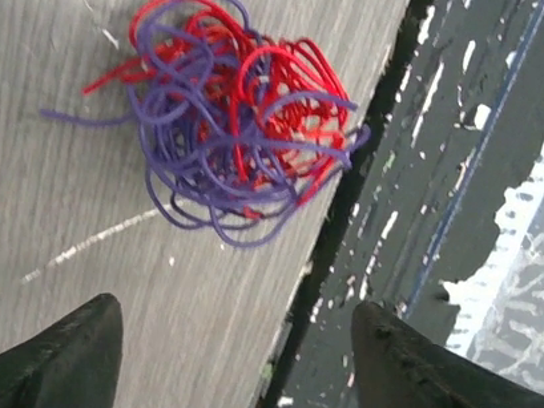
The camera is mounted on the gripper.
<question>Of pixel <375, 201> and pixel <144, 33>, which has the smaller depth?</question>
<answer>pixel <144, 33></answer>
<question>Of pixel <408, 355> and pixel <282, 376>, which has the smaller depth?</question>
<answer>pixel <408, 355></answer>
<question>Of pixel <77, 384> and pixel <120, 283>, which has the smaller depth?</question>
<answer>pixel <77, 384></answer>
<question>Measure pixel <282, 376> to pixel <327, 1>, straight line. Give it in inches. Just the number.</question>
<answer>7.3</answer>
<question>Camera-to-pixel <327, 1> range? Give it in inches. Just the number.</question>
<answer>9.1</answer>
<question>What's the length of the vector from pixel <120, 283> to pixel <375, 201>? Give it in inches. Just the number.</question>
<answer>5.0</answer>
